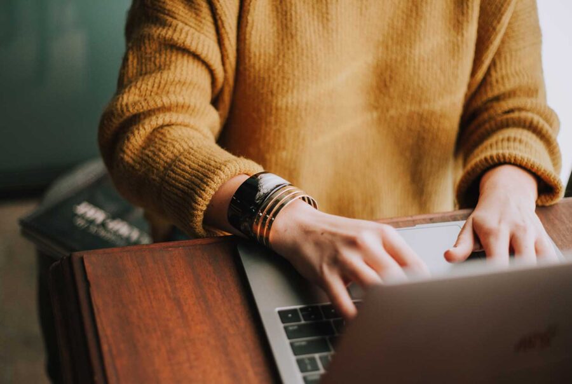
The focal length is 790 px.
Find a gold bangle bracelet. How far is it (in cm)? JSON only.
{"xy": [275, 209], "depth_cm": 65.9}
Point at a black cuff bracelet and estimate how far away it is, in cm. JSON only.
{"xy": [262, 204], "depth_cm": 66.3}
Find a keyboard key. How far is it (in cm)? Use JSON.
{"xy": [309, 330], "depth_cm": 58.9}
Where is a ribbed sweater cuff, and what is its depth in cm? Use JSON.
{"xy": [515, 155], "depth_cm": 76.4}
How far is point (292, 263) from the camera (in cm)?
64.0
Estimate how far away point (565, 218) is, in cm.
73.0
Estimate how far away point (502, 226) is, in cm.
67.6
